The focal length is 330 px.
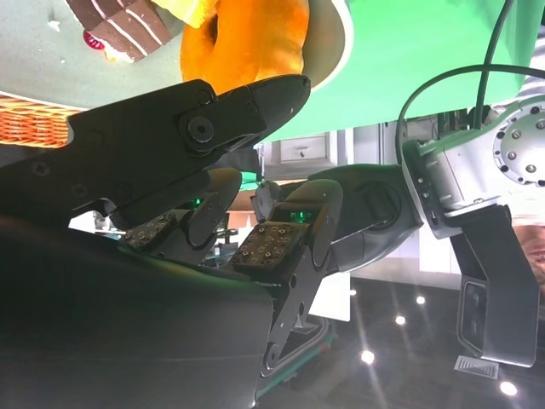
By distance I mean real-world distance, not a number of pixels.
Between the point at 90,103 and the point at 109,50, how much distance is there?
38 millimetres

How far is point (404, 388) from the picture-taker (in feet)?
11.042

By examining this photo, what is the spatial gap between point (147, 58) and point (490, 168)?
0.758 feet

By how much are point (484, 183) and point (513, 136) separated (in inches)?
1.02

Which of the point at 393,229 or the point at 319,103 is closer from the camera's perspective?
the point at 393,229

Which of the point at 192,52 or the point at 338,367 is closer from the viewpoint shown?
the point at 192,52

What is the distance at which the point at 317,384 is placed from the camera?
3606mm

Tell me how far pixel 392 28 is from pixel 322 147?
1.943 meters

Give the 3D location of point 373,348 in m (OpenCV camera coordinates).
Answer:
(1.173, 1.759, 4.006)

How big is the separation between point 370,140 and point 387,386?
267.2 cm

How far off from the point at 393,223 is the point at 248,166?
113.8 centimetres

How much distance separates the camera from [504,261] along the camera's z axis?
17.7 cm

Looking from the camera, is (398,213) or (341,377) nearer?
(398,213)

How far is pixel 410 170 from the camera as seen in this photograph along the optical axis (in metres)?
0.191

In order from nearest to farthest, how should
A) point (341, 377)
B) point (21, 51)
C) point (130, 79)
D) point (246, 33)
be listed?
point (246, 33) < point (21, 51) < point (130, 79) < point (341, 377)

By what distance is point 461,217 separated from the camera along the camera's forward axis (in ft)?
0.605

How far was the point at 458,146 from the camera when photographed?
0.168 meters

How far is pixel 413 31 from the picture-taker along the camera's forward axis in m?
0.309

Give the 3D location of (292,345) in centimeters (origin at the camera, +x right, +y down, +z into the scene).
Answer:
(20.2, 186.5, 433.5)

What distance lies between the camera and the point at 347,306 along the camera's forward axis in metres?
2.401

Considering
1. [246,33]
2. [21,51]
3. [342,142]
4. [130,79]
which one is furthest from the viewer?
[342,142]

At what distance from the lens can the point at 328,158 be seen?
87.19 inches

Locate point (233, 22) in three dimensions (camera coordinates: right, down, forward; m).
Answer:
(-0.021, -0.088, 0.159)
